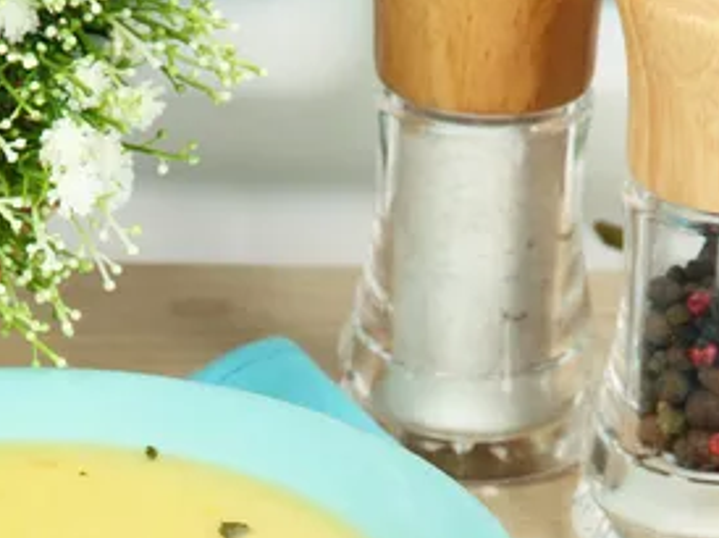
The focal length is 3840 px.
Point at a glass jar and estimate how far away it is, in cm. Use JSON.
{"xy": [473, 289], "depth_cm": 79.0}
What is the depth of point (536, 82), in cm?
77.4
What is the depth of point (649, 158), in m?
0.737
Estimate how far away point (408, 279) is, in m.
0.795
